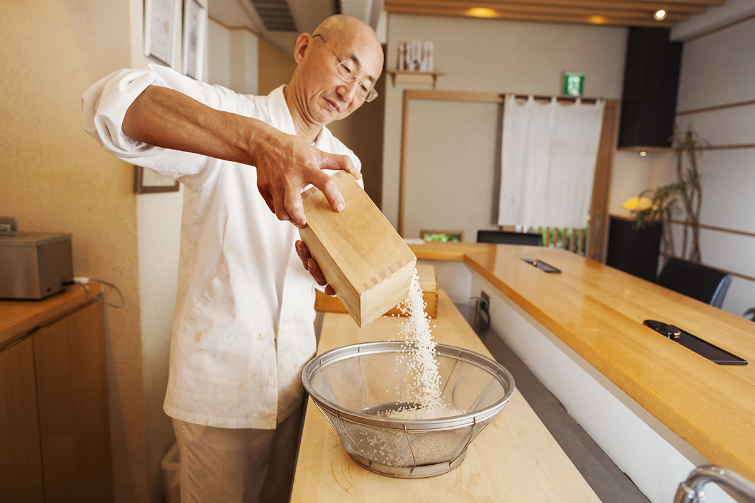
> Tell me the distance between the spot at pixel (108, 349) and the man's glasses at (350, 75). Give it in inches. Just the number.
41.1
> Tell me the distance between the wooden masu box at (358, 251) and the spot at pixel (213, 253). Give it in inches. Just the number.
16.2
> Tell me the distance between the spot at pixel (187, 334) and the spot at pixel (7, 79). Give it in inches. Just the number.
34.3
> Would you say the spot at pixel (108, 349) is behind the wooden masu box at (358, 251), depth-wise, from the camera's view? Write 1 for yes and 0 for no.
1
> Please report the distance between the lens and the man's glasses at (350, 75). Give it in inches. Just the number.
42.7
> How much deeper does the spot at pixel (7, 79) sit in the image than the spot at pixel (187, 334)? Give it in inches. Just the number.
12.2
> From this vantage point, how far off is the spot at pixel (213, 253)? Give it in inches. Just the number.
41.2
